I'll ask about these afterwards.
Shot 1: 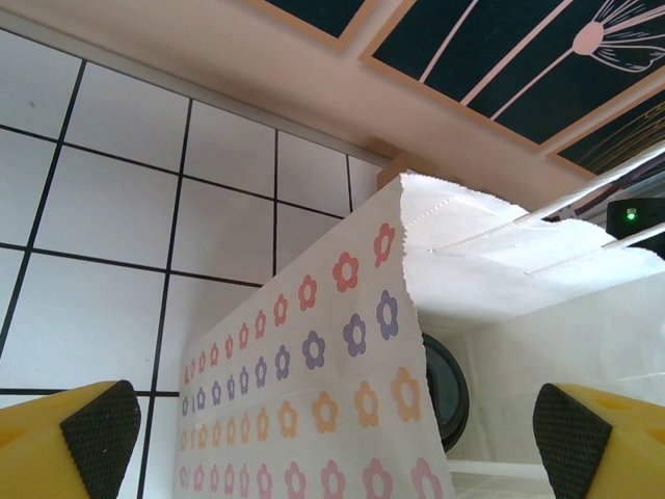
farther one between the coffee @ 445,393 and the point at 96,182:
point at 96,182
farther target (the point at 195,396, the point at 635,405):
point at 195,396
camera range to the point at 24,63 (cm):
35.4
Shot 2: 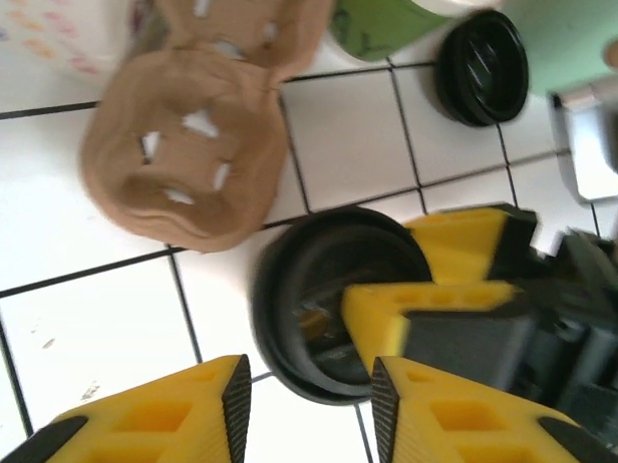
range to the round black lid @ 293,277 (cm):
15.8
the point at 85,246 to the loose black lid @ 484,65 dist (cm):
32.7
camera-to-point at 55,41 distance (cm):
20.1
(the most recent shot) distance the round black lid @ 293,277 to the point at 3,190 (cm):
18.8
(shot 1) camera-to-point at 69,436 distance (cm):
7.2
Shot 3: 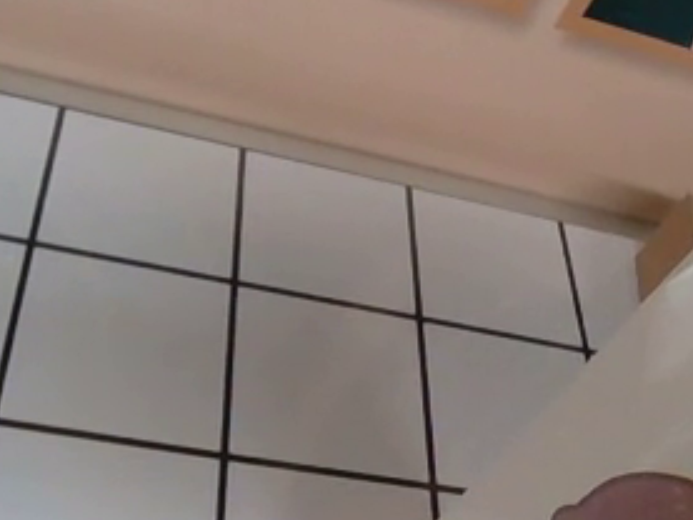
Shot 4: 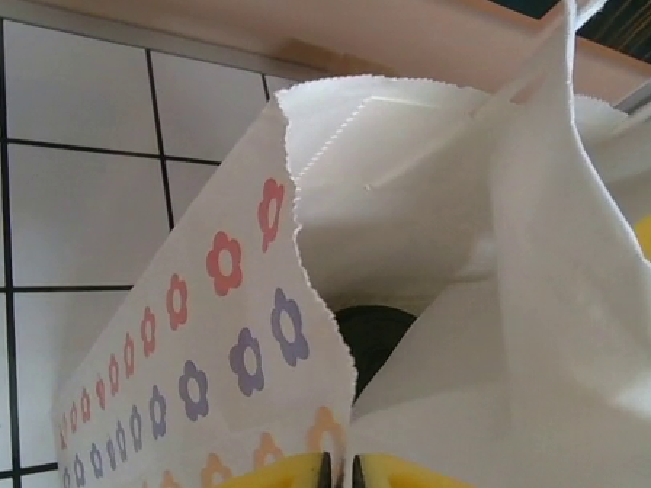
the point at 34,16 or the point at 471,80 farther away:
point at 471,80
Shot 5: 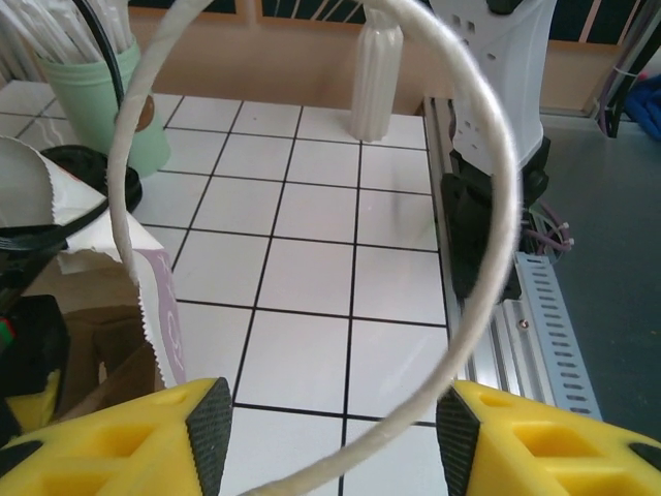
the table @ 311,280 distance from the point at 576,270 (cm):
31.2
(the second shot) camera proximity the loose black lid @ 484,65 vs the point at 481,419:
point at 481,419
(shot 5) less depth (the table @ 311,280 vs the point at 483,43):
point at 483,43
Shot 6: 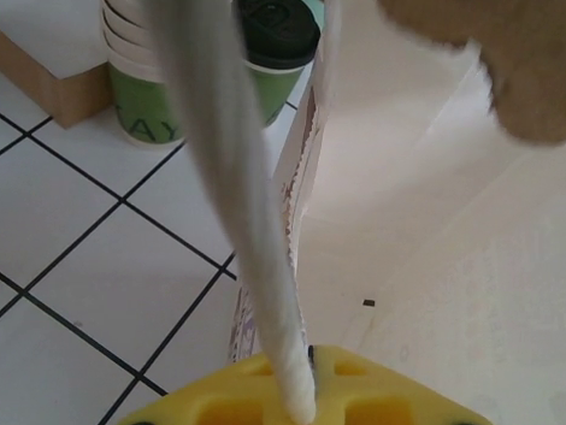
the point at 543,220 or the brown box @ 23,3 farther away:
brown box @ 23,3
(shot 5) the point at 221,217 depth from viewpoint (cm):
50.5
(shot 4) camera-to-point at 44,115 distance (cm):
38.3
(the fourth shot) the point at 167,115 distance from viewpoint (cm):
43.5
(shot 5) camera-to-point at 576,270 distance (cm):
47.6
